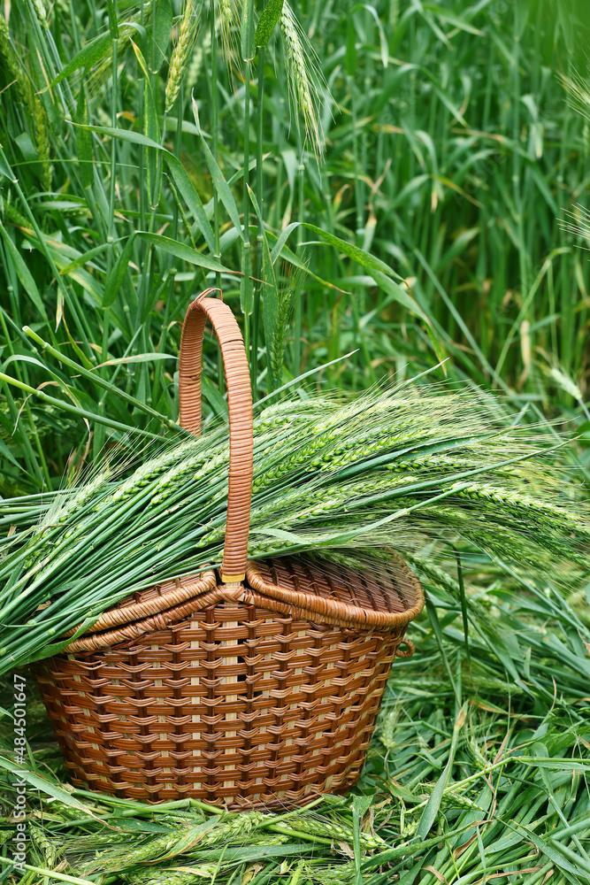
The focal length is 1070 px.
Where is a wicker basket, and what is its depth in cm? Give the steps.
Pixel: (230, 655)
Edges: (195, 796), (230, 311)
Apparent size = √((230 − 195)² + (796 − 311)²) = 486 px
Actual size ≈ 40.9 cm
Depth = focal length × actual size ÷ apparent size = 1070 × 40.9 ÷ 486 = 90.0 cm
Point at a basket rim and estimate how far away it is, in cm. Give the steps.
Pixel: (237, 594)
Edges: (70, 631), (423, 594)
Apparent size = √((423 − 70)² + (631 − 594)²) = 355 px
Actual size ≈ 28.7 cm
Depth = focal length × actual size ÷ apparent size = 1070 × 28.7 ÷ 355 = 86.5 cm
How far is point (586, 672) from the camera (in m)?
1.05
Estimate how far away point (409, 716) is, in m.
1.07
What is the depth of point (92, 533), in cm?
90.6
